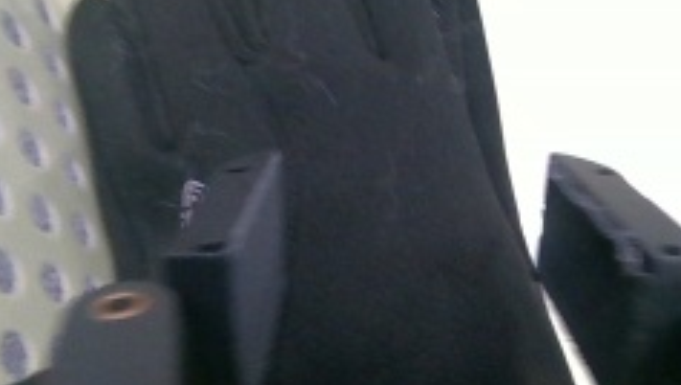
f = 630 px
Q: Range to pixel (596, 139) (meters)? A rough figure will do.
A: About 0.16 meters
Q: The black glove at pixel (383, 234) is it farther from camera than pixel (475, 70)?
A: No
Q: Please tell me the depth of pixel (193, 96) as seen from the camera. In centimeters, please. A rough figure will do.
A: About 14 centimeters
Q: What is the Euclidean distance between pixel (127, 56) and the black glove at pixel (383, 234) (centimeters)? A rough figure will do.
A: About 8 centimeters
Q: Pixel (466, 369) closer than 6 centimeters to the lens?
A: No
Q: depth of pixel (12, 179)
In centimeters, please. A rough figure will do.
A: About 13 centimeters
